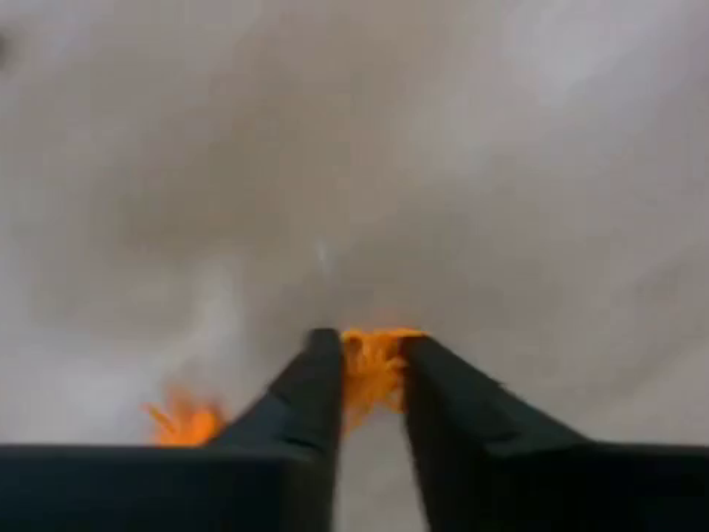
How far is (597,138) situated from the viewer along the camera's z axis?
0.10 meters

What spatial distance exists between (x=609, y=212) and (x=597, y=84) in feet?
0.09

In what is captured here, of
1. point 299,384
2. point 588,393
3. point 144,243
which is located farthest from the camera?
point 588,393

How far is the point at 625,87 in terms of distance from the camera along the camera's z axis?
3.78 inches

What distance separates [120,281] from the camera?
3.83 inches

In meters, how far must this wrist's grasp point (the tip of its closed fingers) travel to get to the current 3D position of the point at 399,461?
0.03

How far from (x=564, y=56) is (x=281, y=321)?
0.08m

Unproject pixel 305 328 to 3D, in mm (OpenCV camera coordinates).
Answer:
(-11, 14, 105)

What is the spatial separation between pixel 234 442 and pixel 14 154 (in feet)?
0.24

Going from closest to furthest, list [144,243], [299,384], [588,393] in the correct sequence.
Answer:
[299,384], [144,243], [588,393]

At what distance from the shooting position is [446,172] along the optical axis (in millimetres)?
98

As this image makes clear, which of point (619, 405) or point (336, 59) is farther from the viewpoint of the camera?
point (619, 405)

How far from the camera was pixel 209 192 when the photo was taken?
94 millimetres

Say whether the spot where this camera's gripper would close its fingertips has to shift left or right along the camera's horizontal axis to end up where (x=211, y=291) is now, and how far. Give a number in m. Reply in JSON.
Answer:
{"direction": "left", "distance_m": 0.035}

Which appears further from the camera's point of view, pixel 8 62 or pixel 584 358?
pixel 584 358

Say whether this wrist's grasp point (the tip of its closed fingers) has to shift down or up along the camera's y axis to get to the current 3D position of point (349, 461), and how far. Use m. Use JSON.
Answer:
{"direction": "down", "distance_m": 0.027}

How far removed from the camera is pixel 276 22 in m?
0.09

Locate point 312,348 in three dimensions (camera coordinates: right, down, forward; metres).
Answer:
(-0.008, 0.016, 0.092)

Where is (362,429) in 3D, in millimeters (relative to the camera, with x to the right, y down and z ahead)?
(2, 38, 110)

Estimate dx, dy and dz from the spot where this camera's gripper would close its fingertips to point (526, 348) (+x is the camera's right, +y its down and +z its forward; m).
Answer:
(0.035, -0.001, 0.001)

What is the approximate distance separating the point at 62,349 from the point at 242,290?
0.04 metres

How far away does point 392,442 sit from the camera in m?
0.11

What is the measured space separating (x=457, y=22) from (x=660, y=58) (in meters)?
0.04

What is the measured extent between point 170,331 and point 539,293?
3.21 inches

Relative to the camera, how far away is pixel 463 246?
0.337 ft

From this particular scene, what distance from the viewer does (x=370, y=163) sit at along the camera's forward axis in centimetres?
9.5
